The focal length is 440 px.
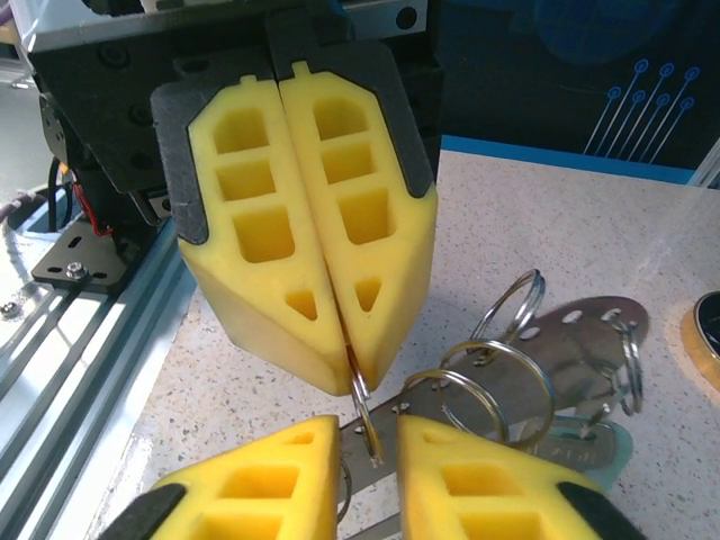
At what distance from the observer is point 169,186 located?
84 mm

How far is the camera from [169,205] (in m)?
0.14

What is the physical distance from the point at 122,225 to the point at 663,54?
0.70 metres

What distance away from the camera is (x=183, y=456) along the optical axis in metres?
0.26

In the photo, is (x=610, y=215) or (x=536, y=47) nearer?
(x=610, y=215)

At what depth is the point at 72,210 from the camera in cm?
41.1

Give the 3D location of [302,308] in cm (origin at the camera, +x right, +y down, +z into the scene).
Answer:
(-1.1, 0.6, 8.1)

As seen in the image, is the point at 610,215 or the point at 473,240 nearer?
the point at 473,240

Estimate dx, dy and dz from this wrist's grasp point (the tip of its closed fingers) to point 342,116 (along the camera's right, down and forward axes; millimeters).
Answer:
(-5, -69, 2)

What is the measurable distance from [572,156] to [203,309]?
0.60m

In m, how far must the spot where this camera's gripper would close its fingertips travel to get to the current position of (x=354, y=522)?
0.19

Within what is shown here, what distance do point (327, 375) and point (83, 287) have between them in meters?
0.34

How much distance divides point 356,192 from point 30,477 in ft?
0.91

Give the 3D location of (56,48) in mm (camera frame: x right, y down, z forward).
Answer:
(-65, -48, 93)

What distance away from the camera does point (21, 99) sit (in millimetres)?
567

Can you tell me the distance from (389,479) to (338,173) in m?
0.23

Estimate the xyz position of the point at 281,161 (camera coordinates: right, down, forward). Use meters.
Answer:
(-0.016, -0.022, 0.086)

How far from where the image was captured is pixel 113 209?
1.215 ft

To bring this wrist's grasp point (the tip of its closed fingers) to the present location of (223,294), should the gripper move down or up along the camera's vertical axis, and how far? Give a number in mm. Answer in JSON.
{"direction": "up", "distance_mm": 31}

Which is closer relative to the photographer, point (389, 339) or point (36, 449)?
point (389, 339)

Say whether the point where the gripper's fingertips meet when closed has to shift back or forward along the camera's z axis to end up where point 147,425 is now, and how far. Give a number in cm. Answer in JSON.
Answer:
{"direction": "forward", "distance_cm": 17.9}

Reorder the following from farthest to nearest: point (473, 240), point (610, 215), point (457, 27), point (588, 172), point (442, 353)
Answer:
point (588, 172) > point (457, 27) > point (610, 215) > point (473, 240) > point (442, 353)

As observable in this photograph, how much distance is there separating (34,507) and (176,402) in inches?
3.39

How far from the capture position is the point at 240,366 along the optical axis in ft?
1.03

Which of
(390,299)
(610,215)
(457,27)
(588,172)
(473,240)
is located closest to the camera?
(390,299)

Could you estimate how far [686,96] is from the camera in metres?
0.62

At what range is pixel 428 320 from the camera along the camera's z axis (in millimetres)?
371
